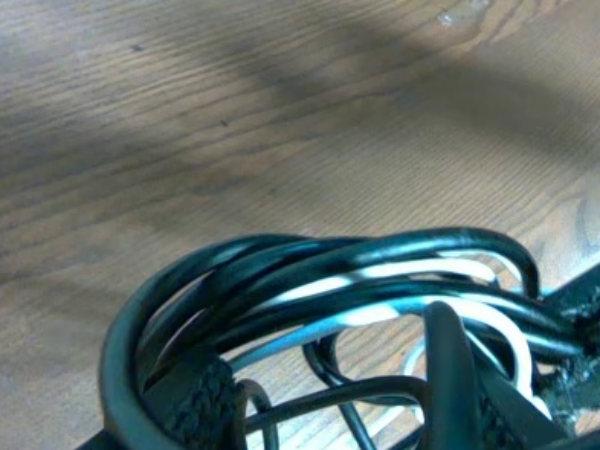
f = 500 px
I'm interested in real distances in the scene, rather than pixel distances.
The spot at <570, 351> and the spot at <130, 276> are 260 millimetres apart.
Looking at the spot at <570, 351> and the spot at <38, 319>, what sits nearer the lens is the spot at <570, 351>.
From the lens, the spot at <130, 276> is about 306 millimetres away.
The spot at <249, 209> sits 345 millimetres from the camera.
